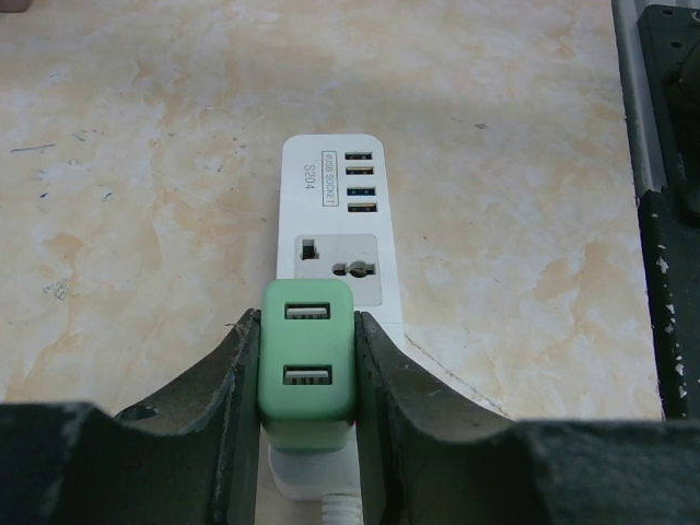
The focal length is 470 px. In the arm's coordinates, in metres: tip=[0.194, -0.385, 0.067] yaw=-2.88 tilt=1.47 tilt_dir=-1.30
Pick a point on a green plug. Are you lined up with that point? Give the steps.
Green plug: pixel (306, 393)
Spot straight below the gripper: (309, 323)
Gap right in the picture ≈ 0.000 m
Gap up in the picture ≈ -0.029 m
Picture right, in the arm's axes = (cos(yaw), sin(yaw)) = (cos(-2.88), sin(-2.88)) = (-0.966, -0.259)
Picture up, in the arm's axes = (-sin(yaw), cos(yaw)) = (0.259, -0.966)
Move = gap right × picture right + gap up × picture up = 0.000 × (-0.966, -0.259) + (-0.029) × (0.259, -0.966) = (-0.008, 0.028) m
Goal = tip + move = (0.194, -0.385) + (-0.008, 0.028) = (0.186, -0.357) m
Length of the move = √((-0.008)² + 0.028²) = 0.029 m
Lined up (within 0.02 m)? 0.029 ≥ 0.02, so no
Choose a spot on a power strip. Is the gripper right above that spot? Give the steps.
Power strip: pixel (335, 212)
Spot straight below the gripper: (309, 323)
Gap right in the picture ≈ 0.010 m
Gap up in the picture ≈ 0.066 m
Picture right, in the arm's axes = (cos(yaw), sin(yaw)) = (cos(-2.88), sin(-2.88)) = (-0.966, -0.259)
Picture up, in the arm's axes = (-sin(yaw), cos(yaw)) = (0.259, -0.966)
Move = gap right × picture right + gap up × picture up = 0.010 × (-0.966, -0.259) + 0.066 × (0.259, -0.966) = (0.007, -0.066) m
Goal = tip + move = (0.194, -0.385) + (0.007, -0.066) = (0.201, -0.451) m
Length of the move = √(0.007² + (-0.066)²) = 0.066 m
Lined up (within 0.02 m)? 0.066 ≥ 0.02, so no
